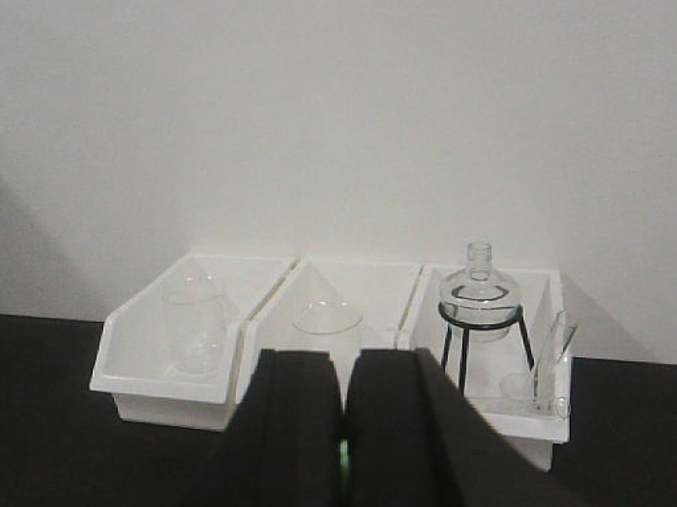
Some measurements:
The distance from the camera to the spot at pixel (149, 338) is 766 mm.
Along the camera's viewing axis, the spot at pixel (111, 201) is 884 mm out.
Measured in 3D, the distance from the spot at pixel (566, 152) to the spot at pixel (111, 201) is 581 mm.
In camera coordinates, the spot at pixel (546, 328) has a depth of 665 mm.
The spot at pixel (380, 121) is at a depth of 748 mm.
